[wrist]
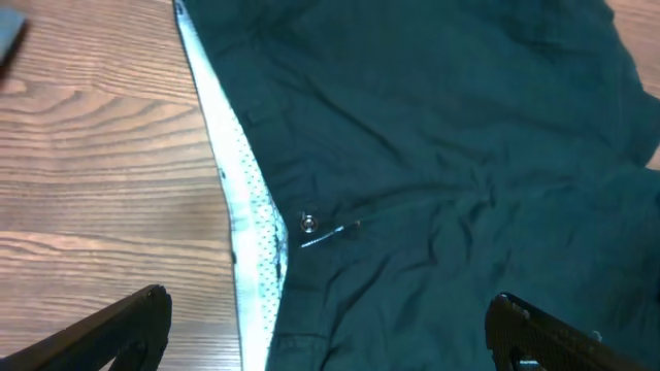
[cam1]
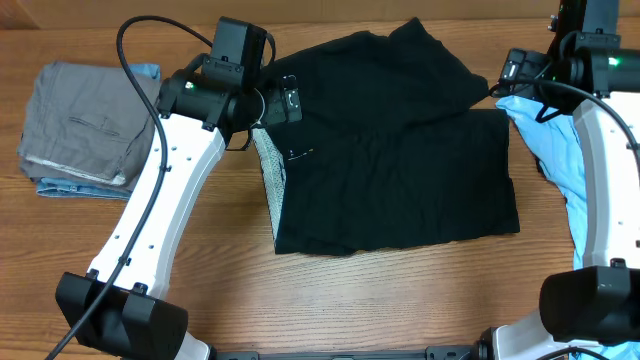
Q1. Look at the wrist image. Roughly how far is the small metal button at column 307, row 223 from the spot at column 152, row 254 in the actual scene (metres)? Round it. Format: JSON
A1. {"value_m": 0.14}

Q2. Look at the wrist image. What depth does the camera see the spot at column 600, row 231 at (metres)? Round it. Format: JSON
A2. {"value_m": 0.40}

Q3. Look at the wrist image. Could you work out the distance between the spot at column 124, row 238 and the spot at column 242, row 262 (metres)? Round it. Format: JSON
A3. {"value_m": 0.10}

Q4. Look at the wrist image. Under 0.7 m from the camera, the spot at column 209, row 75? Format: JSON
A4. {"value": true}

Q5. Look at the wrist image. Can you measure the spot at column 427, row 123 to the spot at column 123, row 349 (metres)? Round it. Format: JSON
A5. {"value_m": 0.33}

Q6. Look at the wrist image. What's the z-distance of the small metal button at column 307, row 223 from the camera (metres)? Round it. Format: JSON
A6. {"value_m": 0.32}

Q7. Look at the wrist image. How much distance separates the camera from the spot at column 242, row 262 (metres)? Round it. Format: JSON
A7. {"value_m": 0.31}

